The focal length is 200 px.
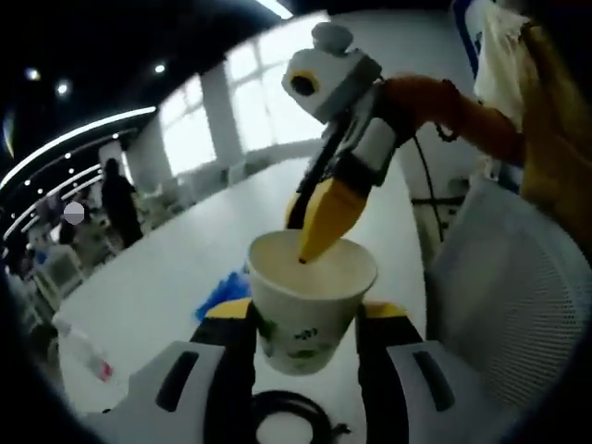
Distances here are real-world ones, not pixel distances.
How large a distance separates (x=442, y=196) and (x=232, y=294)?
236.1cm

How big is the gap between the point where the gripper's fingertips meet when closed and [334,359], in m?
0.157

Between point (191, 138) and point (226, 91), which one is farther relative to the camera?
point (191, 138)

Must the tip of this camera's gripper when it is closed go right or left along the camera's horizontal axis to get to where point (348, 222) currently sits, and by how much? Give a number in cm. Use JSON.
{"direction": "right", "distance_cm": 2.9}

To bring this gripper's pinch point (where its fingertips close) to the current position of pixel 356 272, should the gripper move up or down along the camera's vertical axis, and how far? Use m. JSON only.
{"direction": "up", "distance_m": 0.020}

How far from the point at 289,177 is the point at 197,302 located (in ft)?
3.346

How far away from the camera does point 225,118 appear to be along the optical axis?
2664 mm

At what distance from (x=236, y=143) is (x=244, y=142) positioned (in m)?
0.164

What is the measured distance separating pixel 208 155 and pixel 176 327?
137.74 inches

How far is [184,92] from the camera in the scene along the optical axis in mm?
2713

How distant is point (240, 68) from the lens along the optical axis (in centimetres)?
220.5

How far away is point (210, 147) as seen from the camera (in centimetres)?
305.6

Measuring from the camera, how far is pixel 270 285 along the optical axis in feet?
0.237

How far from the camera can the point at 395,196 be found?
0.633 metres

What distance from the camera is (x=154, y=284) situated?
40.1 centimetres

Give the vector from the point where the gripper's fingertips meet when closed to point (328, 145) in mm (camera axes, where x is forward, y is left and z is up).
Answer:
(36, -24, 112)

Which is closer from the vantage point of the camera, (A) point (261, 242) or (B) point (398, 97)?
(A) point (261, 242)

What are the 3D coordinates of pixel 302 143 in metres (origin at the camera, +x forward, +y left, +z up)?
(2.447, 0.025, 0.952)

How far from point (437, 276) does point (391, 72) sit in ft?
7.537

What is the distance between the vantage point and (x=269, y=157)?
2717mm

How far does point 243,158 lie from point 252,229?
100.96 inches

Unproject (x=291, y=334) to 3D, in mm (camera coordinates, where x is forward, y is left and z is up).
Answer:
(79, 6, -54)

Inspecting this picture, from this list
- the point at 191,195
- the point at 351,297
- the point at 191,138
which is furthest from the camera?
the point at 191,138

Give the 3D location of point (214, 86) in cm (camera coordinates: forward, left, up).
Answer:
(245.8, 147.4, 213.9)

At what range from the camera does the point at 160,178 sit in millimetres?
3925

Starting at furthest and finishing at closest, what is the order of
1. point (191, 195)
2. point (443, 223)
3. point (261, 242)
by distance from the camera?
point (191, 195), point (443, 223), point (261, 242)
